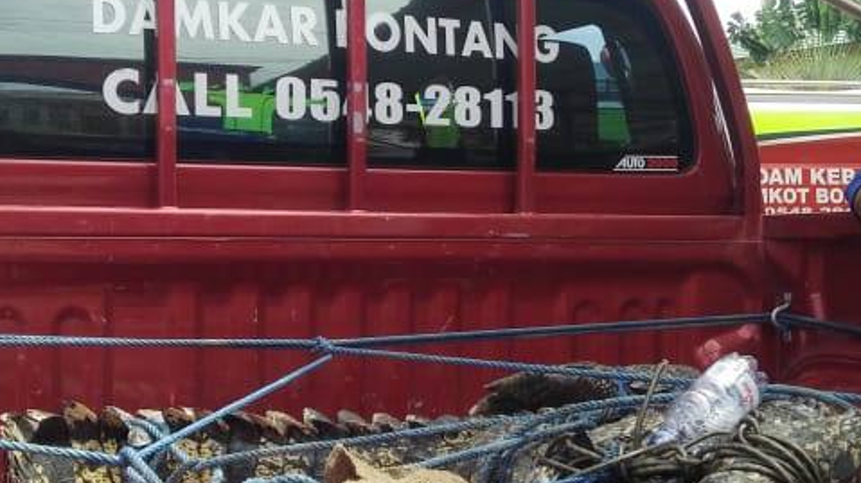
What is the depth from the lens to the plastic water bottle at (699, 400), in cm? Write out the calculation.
Edges: (653, 446), (752, 357)
Real size parallel to the image plane ~ 20.9 cm
Size in pixels = sqrt((752 - 653)**2 + (446 - 357)**2) = 133 px
Focal length ~ 1370 px
Distance from the camera = focal length * real size / size in pixels = 1370 * 20.9 / 133 = 215.3 cm
